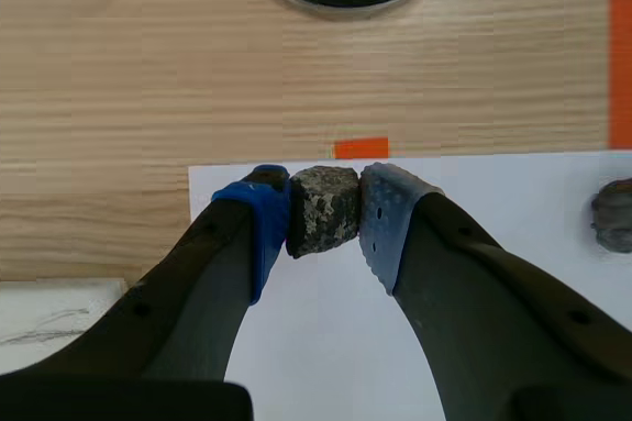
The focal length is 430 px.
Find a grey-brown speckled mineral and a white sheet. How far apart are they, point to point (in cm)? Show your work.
Grey-brown speckled mineral: at (323, 210), depth ≈ 13.8 cm
White sheet: at (502, 210), depth ≈ 16.0 cm
Difference across the image ≈ 6.9 cm
Depth difference = 16.0 - 13.8 = 2.2 cm
Straight-line distance = sqrt(difference across the image^2 + depth difference^2) = sqrt(6.9^2 + 2.2^2) = 7.2 cm
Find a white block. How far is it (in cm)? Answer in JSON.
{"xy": [35, 320], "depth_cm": 15.4}
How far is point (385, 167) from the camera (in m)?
0.140
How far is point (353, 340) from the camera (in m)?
0.165
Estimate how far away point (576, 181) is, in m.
0.159
